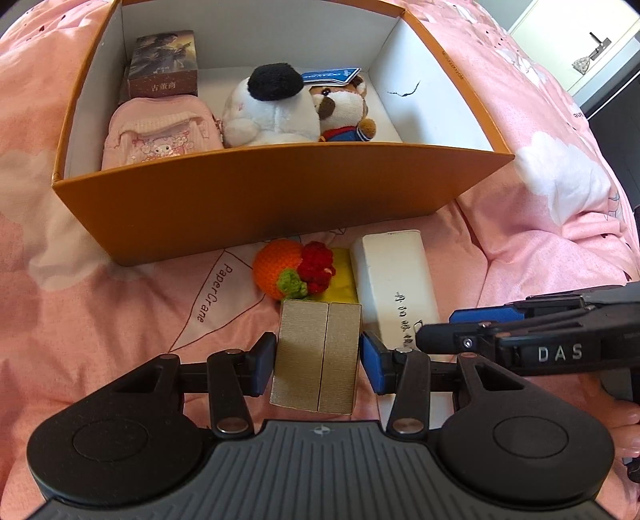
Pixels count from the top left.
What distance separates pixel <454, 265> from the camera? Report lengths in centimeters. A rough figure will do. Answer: It's roughly 26 centimeters from the lens.
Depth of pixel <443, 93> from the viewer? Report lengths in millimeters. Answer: The depth is 220 millimeters.
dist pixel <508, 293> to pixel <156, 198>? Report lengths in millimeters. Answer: Around 287 millimeters, point to point.
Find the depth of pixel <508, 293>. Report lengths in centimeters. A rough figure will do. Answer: Maybe 25 centimeters.
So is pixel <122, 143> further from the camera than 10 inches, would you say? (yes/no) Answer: No.
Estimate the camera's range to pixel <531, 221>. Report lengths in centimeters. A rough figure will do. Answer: 25 centimeters, roughly.
